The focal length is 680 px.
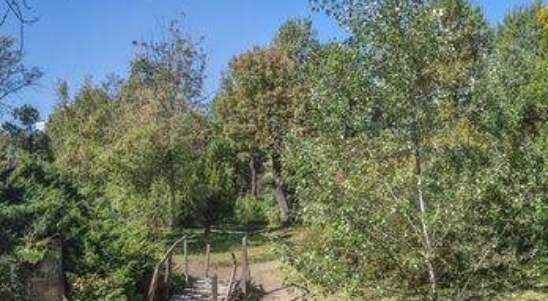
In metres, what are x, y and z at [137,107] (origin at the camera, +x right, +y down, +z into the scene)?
(-5.09, -1.59, 26.11)

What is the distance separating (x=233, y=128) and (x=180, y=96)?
380 cm

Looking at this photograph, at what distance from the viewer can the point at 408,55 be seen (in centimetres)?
966

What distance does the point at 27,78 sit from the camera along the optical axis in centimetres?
4631

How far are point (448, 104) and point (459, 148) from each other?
77cm

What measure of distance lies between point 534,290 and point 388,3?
6.39 m

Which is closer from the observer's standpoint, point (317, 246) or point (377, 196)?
point (377, 196)

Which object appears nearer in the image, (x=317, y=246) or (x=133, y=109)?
(x=317, y=246)

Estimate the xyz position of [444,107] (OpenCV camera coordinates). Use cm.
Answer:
(271, -68, 1064)

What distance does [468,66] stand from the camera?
593 inches

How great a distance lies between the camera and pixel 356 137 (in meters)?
10.4

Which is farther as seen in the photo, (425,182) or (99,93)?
(99,93)

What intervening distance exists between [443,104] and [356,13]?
2056 mm

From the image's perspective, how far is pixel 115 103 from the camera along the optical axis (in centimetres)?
3121

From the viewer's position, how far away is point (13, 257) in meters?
10.3

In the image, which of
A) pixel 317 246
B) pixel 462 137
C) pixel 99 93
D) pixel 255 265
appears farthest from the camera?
pixel 99 93

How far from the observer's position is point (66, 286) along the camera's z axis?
35.8ft

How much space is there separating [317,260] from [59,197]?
4491 mm

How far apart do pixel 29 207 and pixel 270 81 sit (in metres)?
19.5

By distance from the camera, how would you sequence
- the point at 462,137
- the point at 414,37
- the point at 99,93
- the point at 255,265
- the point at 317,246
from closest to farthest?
the point at 414,37 → the point at 462,137 → the point at 317,246 → the point at 255,265 → the point at 99,93

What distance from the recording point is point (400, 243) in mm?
10476

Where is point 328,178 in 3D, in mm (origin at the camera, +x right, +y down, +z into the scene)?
(808, 420, 10032)

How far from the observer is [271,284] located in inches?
667
